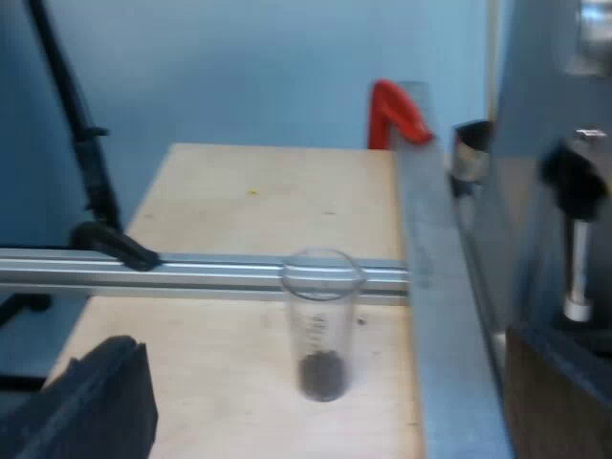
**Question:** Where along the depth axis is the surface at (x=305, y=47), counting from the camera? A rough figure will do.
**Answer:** Approximately 1144 mm

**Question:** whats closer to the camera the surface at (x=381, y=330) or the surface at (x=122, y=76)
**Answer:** The surface at (x=381, y=330)

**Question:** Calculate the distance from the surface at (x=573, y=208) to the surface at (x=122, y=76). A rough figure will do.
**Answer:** Approximately 1080 mm

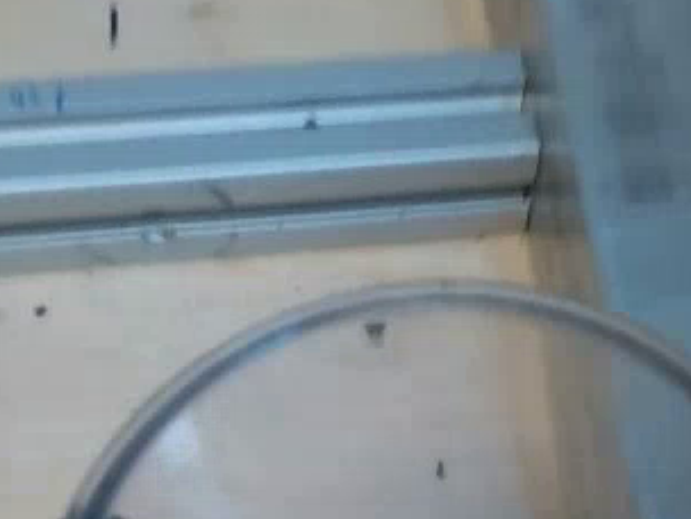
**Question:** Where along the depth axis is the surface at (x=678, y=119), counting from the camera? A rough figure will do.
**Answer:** Approximately 259 mm

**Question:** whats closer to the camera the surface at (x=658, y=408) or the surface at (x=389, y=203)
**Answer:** The surface at (x=658, y=408)

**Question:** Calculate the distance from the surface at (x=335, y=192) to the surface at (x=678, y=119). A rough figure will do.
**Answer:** Approximately 73 mm

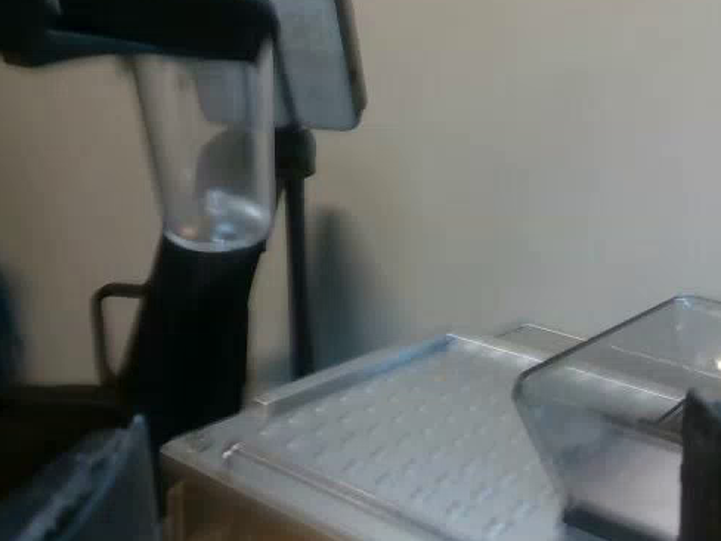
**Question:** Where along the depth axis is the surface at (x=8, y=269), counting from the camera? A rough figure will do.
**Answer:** Approximately 1355 mm

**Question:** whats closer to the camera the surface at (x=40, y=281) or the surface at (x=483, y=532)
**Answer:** The surface at (x=483, y=532)

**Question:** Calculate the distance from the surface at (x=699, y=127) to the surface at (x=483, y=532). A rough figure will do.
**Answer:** Approximately 424 mm

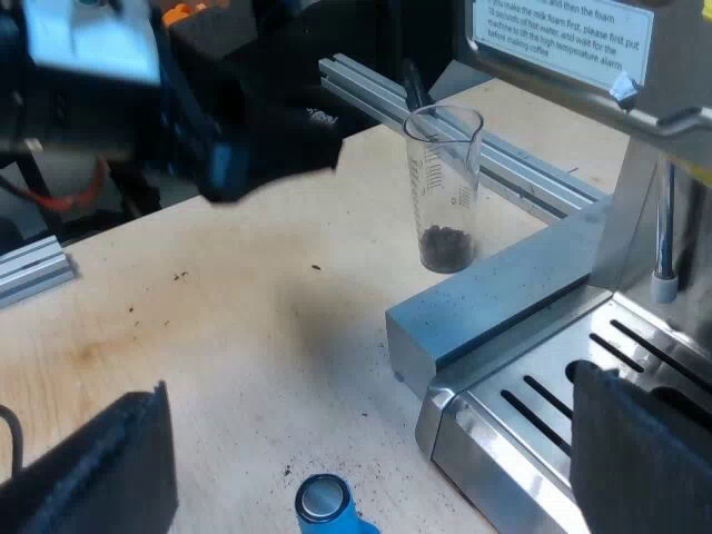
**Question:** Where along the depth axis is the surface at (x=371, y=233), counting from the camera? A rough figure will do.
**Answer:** Approximately 548 mm

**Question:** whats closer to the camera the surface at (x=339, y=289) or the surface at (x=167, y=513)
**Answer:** The surface at (x=167, y=513)

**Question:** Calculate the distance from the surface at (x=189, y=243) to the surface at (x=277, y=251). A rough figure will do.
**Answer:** Approximately 79 mm

